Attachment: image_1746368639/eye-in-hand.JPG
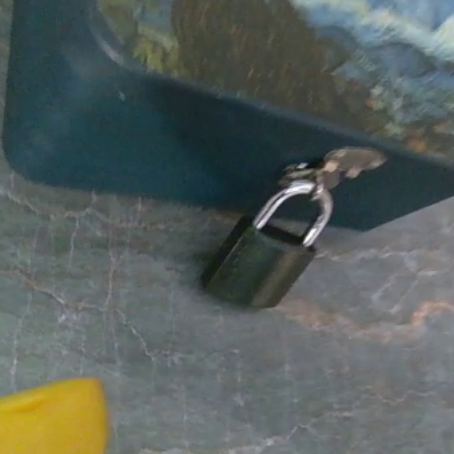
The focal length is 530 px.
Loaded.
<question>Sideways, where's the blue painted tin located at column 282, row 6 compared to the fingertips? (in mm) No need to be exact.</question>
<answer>left by 8 mm</answer>
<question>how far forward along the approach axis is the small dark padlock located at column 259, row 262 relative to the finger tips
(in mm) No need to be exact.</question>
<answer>82 mm</answer>
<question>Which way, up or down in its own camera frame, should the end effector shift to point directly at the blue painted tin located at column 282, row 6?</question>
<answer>up</answer>
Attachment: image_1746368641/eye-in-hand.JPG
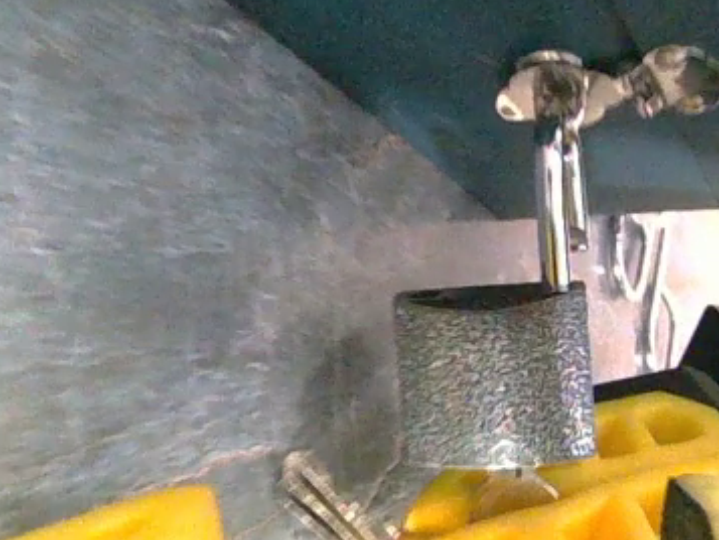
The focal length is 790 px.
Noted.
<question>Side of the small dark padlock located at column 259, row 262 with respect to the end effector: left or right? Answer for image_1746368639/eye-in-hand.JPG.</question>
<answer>left</answer>
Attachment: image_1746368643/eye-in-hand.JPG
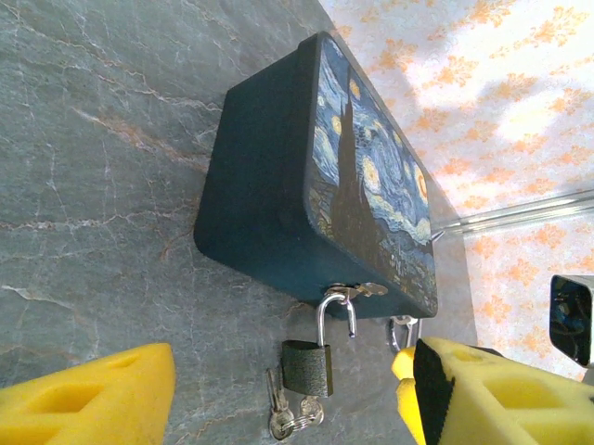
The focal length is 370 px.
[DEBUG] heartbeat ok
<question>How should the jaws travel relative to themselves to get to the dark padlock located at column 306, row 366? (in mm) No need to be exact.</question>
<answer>right by 6 mm, down by 94 mm and forward by 84 mm</answer>
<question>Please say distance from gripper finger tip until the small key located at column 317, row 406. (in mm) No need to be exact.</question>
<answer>157 mm</answer>
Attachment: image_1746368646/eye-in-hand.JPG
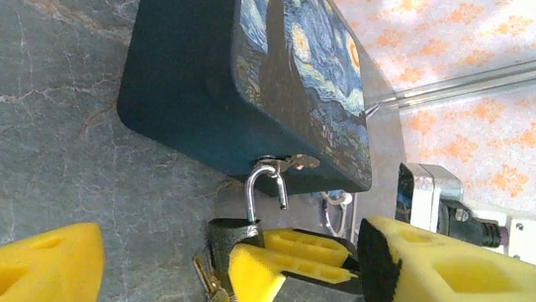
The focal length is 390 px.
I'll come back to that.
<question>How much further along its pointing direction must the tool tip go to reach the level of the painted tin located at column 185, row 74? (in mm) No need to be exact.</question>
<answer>90 mm</answer>
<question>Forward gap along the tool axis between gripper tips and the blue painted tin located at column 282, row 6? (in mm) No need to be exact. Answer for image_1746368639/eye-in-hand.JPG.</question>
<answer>86 mm</answer>
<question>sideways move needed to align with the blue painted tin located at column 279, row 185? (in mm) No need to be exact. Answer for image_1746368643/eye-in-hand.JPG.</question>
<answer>left by 8 mm</answer>
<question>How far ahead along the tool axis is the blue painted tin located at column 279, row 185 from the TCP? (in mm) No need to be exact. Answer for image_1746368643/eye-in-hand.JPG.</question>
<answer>84 mm</answer>
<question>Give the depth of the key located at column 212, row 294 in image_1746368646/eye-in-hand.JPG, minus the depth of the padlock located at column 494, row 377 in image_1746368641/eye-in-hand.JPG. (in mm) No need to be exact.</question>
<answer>96 mm</answer>
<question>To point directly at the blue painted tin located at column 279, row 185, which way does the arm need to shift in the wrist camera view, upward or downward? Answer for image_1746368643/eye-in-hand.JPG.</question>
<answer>up</answer>
